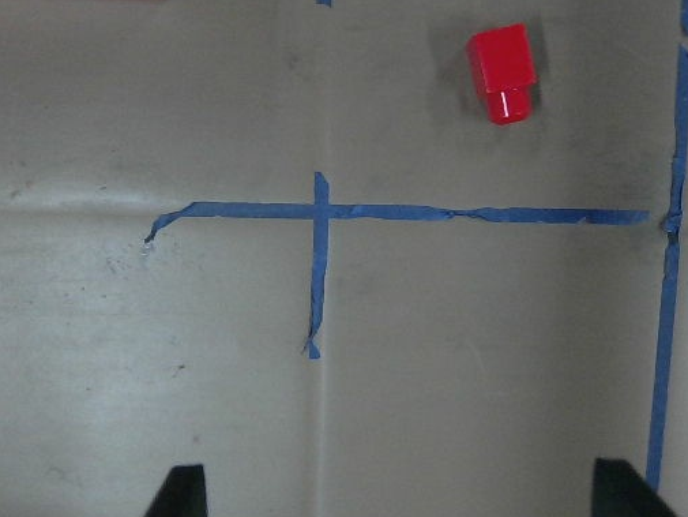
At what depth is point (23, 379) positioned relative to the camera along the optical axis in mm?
448

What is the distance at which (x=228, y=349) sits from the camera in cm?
44.2

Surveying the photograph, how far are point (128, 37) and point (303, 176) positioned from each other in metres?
0.146

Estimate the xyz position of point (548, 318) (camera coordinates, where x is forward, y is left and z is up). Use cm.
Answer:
(43.5, -14.0, -4.1)

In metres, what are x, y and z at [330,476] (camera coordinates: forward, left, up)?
(0.452, 0.010, -0.155)

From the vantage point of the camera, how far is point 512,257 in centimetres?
43.0

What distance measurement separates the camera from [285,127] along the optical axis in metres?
0.422

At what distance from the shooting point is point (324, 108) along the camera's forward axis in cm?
42.0

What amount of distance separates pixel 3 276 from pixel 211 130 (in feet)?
0.580

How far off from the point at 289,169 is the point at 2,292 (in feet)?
0.712

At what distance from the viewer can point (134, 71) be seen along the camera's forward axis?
0.419 m

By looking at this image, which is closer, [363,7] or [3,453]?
[363,7]

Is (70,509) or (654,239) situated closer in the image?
(654,239)

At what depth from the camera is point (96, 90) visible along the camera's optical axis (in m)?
0.421

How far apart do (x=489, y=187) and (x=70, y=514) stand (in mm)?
377

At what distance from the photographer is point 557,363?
1.440 ft

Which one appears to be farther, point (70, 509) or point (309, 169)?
point (70, 509)

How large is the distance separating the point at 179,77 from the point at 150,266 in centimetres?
12.9

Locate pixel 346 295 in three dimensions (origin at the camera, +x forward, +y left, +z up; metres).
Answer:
(0.436, -0.002, -0.025)

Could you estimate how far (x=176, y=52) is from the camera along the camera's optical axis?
417 millimetres

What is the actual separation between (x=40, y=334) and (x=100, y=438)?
0.084m
